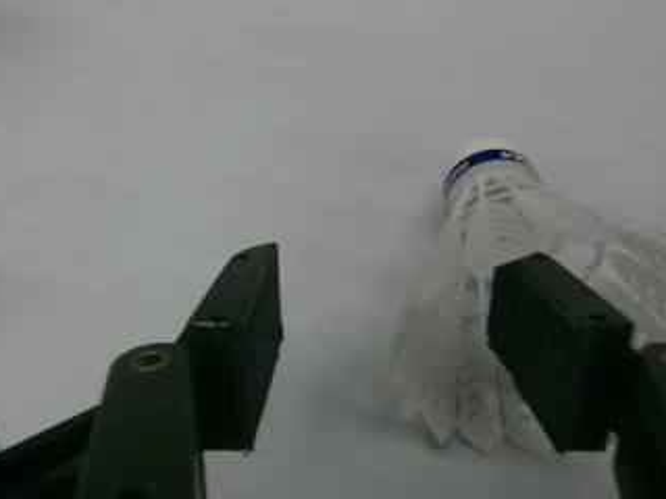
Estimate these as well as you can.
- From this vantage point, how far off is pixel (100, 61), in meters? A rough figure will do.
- 0.21 m
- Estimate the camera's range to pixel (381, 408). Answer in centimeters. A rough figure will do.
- 11 cm
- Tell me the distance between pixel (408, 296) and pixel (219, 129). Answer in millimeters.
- 100 mm
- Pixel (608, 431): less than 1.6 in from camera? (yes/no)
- no
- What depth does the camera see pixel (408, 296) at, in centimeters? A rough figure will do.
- 12 cm
